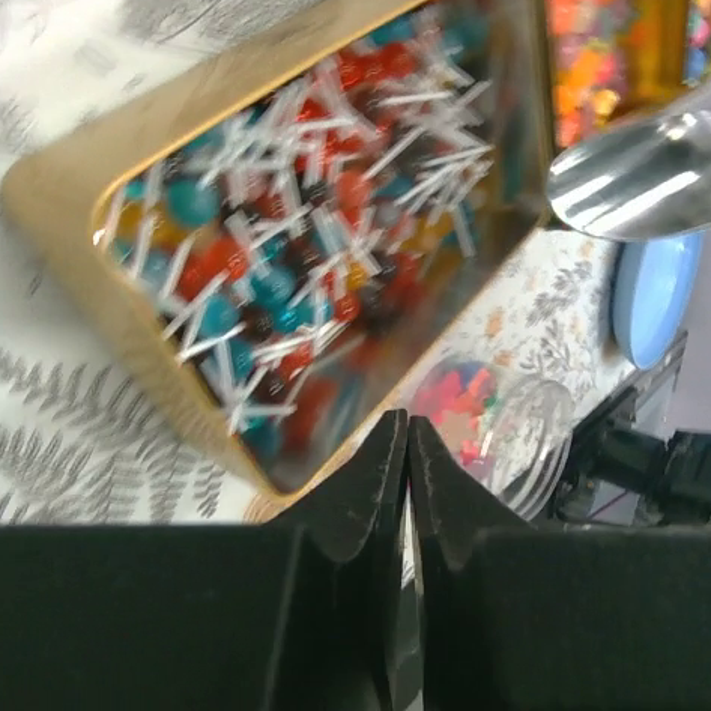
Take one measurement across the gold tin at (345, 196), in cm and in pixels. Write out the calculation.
Physical size ≈ 12.6 cm
Edges: (232, 50), (447, 327)
Size in pixels = √((447 − 232)² + (327 − 50)²) = 351 px
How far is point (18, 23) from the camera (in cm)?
14.2
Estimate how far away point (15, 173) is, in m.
0.145
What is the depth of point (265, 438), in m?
0.215
